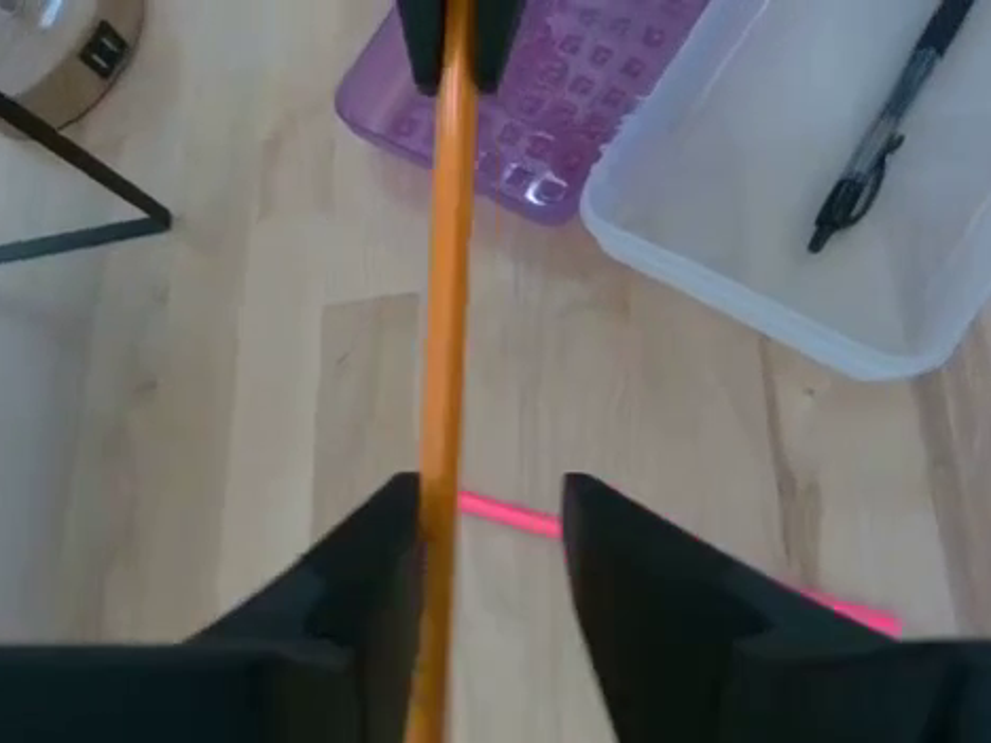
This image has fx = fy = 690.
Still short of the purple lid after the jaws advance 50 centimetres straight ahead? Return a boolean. false
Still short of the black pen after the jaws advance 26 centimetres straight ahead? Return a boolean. false
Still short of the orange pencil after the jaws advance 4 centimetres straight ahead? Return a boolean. false
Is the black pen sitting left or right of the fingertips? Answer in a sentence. The lateral correction needed for the black pen is to the right.
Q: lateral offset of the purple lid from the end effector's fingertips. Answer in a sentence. The horizontal offset in the image from the tool tip to the purple lid is 6.2 centimetres right.
